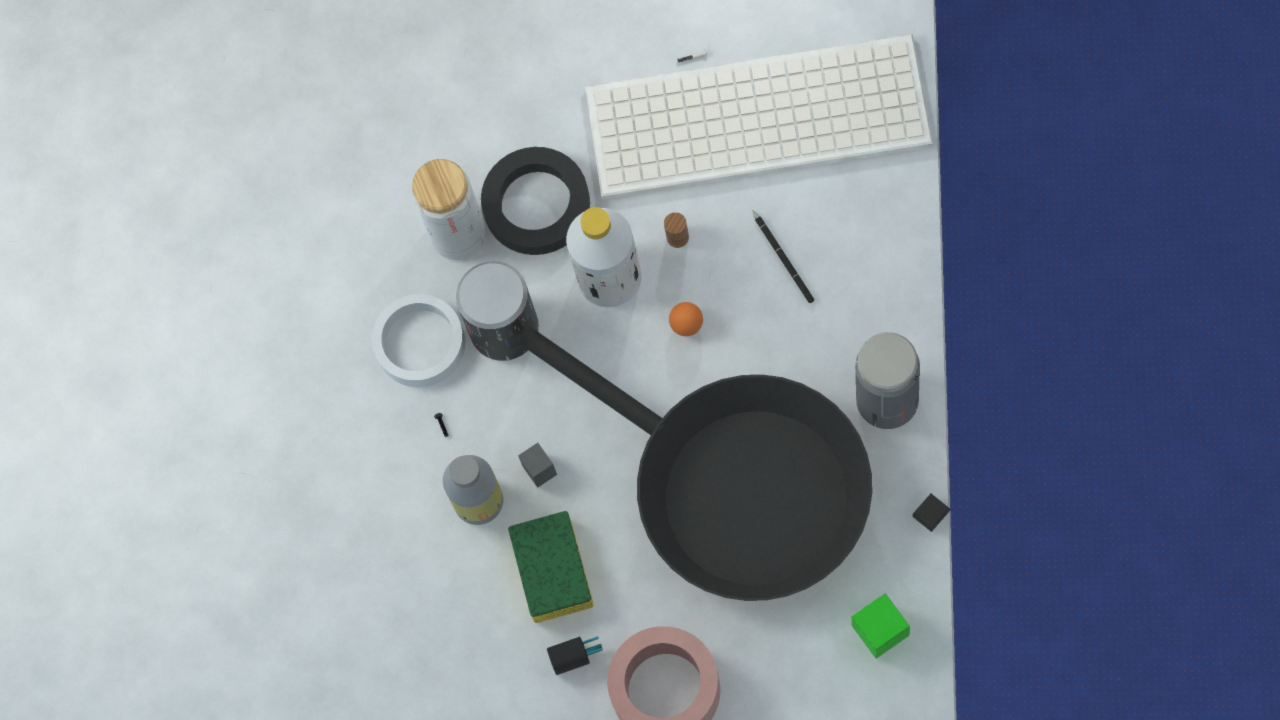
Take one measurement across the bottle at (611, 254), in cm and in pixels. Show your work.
Real size: about 6.6 cm
Endpoints: (572, 264), (635, 249)
Apparent size = sqrt((635 - 572)^2 + (264 - 249)^2) = 65 px
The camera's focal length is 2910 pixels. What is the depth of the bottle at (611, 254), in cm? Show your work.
Distance from the camera = focal length * real size / apparent size = 2910 * 6.6 / 65 = 295.5 cm
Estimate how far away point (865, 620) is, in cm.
290.6
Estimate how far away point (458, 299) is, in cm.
297.9
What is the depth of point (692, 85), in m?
3.135
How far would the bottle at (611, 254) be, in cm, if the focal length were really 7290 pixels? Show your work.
Distance from the camera = focal length * real size / apparent size = 7290 * 6.6 / 65 = 740.2 cm
